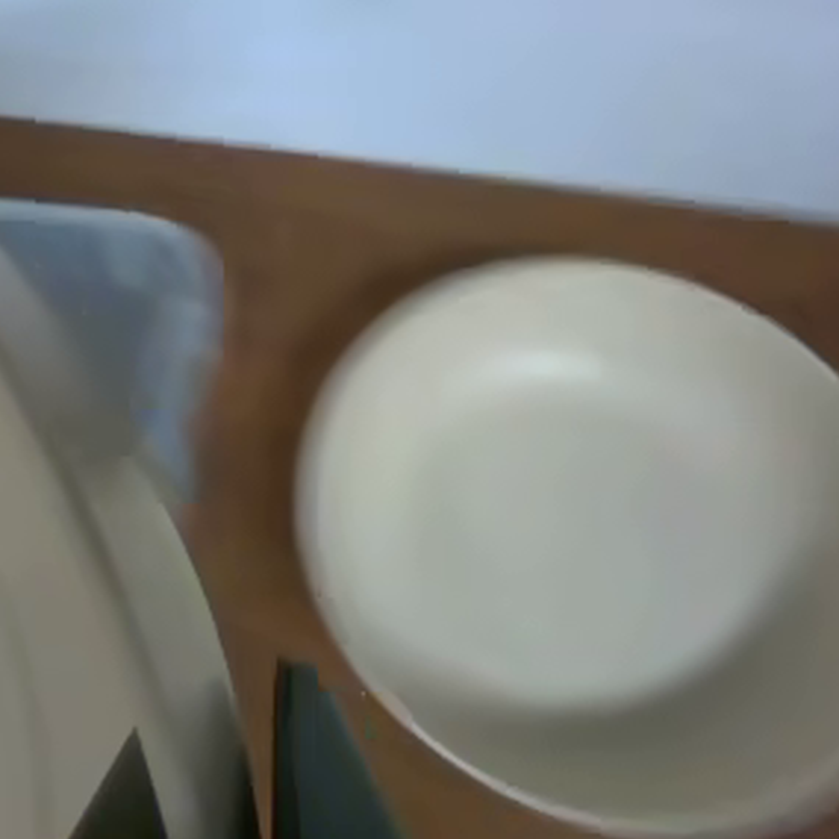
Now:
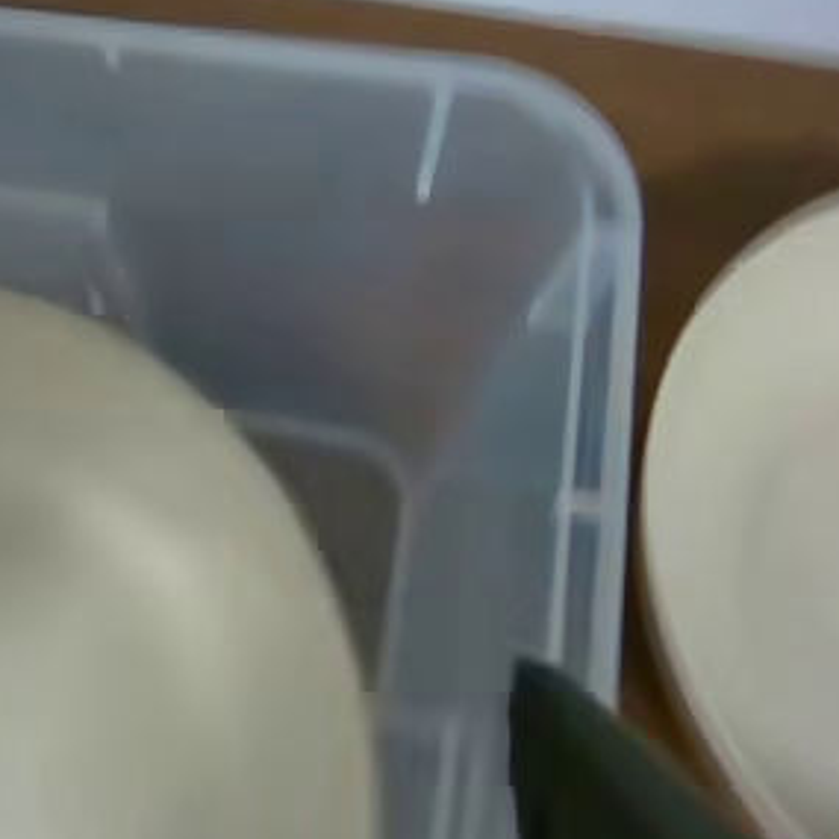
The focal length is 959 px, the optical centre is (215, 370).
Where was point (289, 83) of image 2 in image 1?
[34, 229]
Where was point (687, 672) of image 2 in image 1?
[357, 595]
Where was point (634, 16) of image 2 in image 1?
[382, 152]
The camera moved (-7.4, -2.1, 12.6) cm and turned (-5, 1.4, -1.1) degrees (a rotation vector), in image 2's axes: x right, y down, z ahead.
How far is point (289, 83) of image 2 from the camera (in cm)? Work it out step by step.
Same point in image 1: (34, 229)
Lens distortion: small
With the camera's turn undone = (34, 229) rotated by (5, -1.4, 1.1) degrees = (10, 137)
Disparity in x = 10 - 289 = -279 px
Pixels from centre = 10 - 215 = -205 px
Depth = (focal length * move right - pixels from centre * move ahead) / disparity = (959 * (-7.4) - (-205) * 12.6) / (-279) = (-7096.6 - (-2583)) / (-279) = -4513.6 / (-279) = 16.2 cm
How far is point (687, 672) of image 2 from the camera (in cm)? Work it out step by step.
Same point in image 1: (357, 595)
Lens distortion: small
With the camera's turn undone = (357, 595) rotated by (5, -1.4, 1.1) degrees = (328, 510)
Disparity in x = 328 - 687 = -359 px
Pixels from centre = 328 - 215 = 113 px
Depth = (focal length * move right - pixels from centre * move ahead) / disparity = (959 * (-7.4) - 113 * 12.6) / (-359) = (-7096.6 - 1423.8) / (-359) = -8520.4 / (-359) = 23.7 cm
